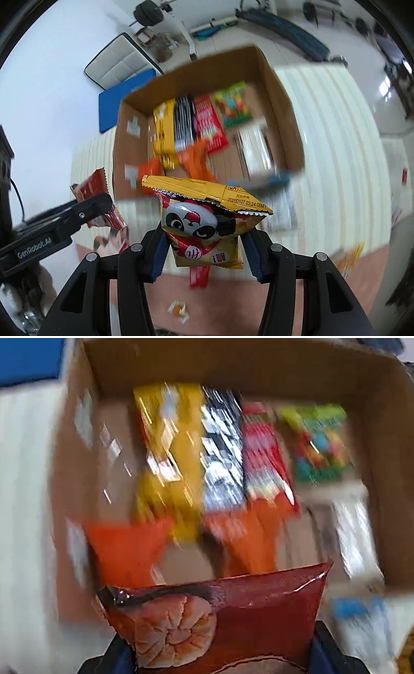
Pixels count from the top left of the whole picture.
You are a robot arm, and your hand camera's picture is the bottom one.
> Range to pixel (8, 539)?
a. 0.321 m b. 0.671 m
a
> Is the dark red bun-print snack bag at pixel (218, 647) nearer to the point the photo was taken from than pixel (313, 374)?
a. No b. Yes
b
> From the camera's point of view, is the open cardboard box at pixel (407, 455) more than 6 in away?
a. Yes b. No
a
